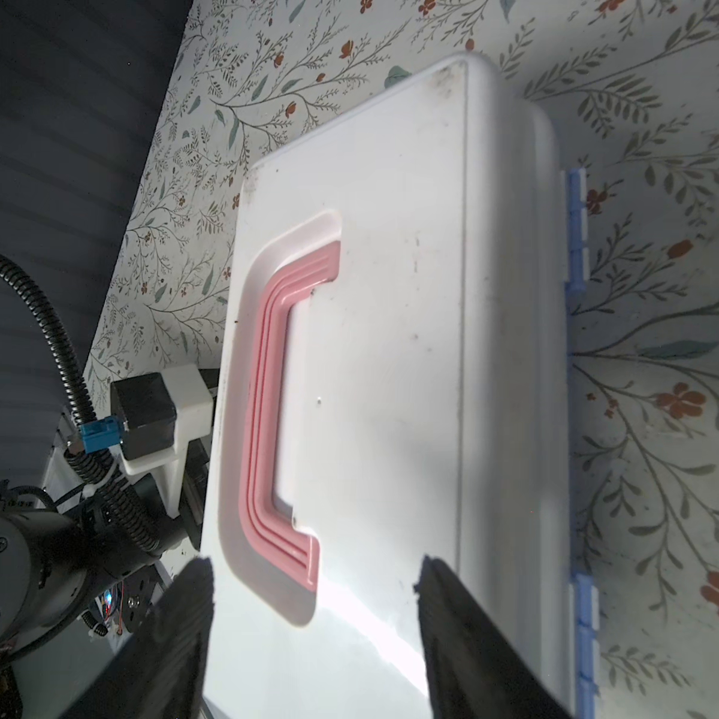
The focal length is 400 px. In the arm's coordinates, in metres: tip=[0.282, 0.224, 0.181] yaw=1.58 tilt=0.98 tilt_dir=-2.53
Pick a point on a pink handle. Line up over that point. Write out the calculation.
Pink handle: pixel (291, 547)
Going straight down, the gripper lands at: (380, 561)
Gap right in the picture ≈ -0.040 m
Gap up in the picture ≈ -0.001 m
Picture right, in the arm's axes = (cos(yaw), sin(yaw)) = (cos(1.58), sin(1.58)) = (-0.009, 1.000)
Picture up, in the arm's axes = (-sin(yaw), cos(yaw)) = (-1.000, -0.009)
Move = gap right * picture right + gap up * picture up = -0.040 * (-0.009, 1.000) + (-0.001) * (-1.000, -0.009) = (0.001, -0.040) m
Goal = tip + move = (0.282, 0.224) + (0.001, -0.040) = (0.283, 0.184) m
Distance to move = sqrt(0.001^2 + (-0.040)^2) = 0.040 m
Lined up already (within 0.02 m)? 0.040 >= 0.02, so no
